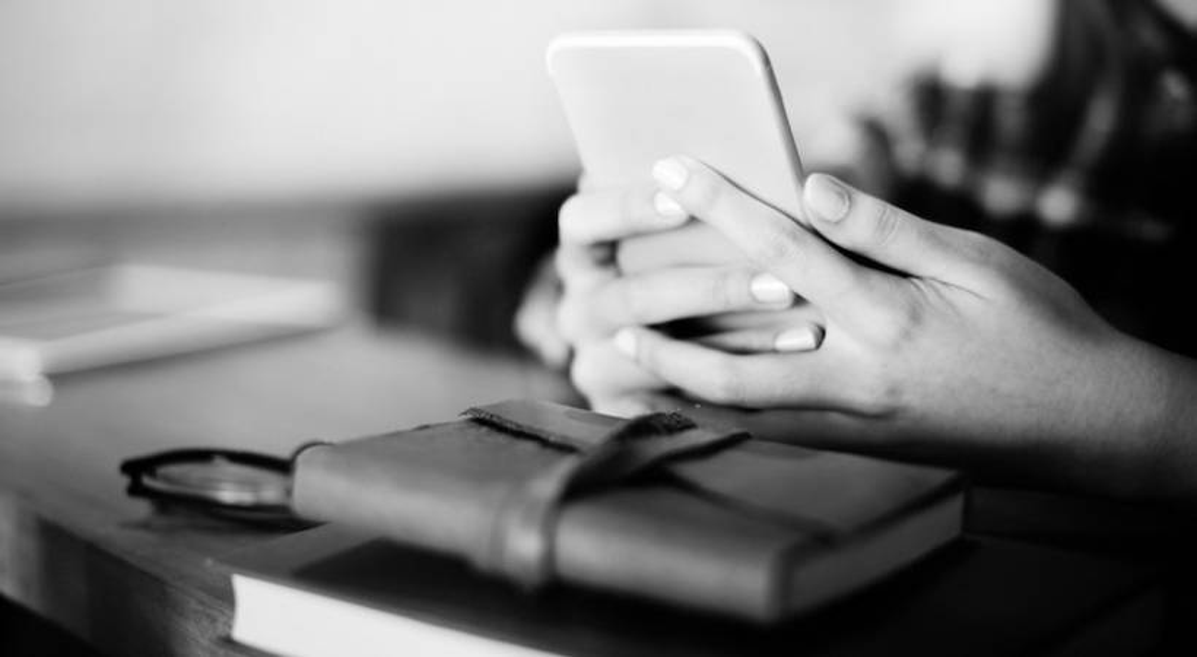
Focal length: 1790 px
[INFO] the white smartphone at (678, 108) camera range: 548 mm.
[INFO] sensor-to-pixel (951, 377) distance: 558 mm.
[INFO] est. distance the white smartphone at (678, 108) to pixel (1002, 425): 142 mm.
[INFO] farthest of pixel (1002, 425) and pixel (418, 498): Pixel (1002, 425).
